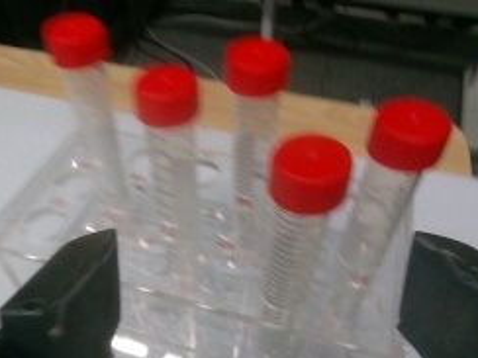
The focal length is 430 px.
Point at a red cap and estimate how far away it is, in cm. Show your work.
Position in the image: (312, 159)
Edge pixels: (311, 135), (311, 214)
Apparent size = 214 − 135 = 79 px
Physical size ≈ 2.1 cm
Distance = focal length × physical size / apparent size = 430 × 2.1 / 79 = 11.4 cm
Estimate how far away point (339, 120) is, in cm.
36.3
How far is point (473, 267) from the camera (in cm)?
7.9
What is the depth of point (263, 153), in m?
0.162
